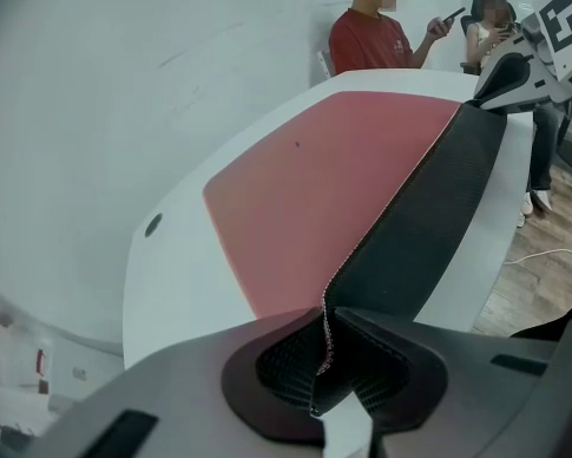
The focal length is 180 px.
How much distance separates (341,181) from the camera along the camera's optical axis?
6.88 inches

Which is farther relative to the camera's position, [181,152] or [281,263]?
[181,152]

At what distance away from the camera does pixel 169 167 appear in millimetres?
535

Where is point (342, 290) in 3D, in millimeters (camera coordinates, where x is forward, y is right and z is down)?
(115, 38, 43)

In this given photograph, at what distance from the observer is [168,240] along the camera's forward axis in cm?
30.7

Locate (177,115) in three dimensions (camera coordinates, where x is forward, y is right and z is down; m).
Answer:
(0.475, -0.353, -0.345)

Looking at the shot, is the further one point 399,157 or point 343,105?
point 343,105

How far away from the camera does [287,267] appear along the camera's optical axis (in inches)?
5.87

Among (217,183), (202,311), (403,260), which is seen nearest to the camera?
(403,260)

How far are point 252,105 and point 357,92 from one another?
40.7cm

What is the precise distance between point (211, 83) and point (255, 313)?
0.670 m

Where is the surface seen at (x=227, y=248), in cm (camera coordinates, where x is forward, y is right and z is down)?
(20.4, -6.8, 2.2)

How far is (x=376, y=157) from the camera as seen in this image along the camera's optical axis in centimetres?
17.0

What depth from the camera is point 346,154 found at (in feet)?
0.649

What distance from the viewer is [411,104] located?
203mm

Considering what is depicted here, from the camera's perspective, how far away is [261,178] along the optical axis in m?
0.255

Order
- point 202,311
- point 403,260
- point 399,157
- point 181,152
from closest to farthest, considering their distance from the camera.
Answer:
point 403,260
point 399,157
point 202,311
point 181,152

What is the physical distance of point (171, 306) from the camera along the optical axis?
0.678 ft

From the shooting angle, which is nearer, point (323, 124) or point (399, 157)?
point (399, 157)

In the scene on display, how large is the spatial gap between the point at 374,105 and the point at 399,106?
0.154 feet

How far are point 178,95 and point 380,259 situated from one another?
0.679 metres

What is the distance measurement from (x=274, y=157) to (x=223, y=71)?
0.486m

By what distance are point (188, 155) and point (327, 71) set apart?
658 mm
